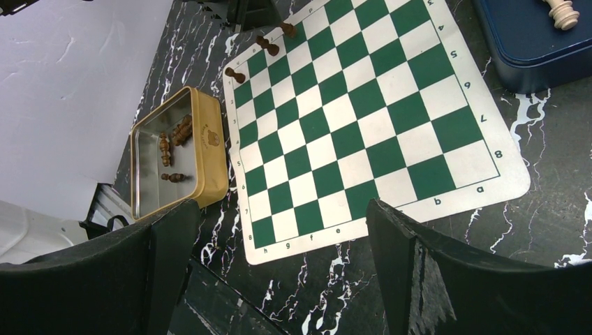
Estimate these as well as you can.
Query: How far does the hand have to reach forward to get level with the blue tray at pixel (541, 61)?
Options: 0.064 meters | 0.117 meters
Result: 0.117 meters
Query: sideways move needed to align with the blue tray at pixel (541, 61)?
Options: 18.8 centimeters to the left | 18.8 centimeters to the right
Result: 18.8 centimeters to the right
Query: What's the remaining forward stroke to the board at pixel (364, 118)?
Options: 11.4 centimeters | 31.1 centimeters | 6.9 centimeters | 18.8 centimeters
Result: 18.8 centimeters
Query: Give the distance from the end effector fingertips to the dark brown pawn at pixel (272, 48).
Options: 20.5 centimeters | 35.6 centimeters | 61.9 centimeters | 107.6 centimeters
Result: 35.6 centimeters
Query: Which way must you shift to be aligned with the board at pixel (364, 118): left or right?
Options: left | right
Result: right
